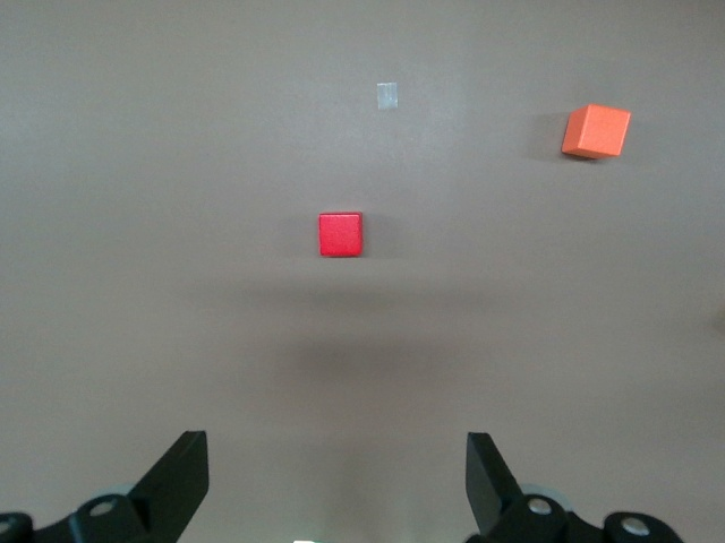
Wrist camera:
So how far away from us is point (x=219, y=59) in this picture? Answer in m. roughly 0.525 m
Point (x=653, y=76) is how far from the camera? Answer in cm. roughly 51.5 cm
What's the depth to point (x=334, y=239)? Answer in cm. roughly 51.8 cm
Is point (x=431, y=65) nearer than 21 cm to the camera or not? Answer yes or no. no
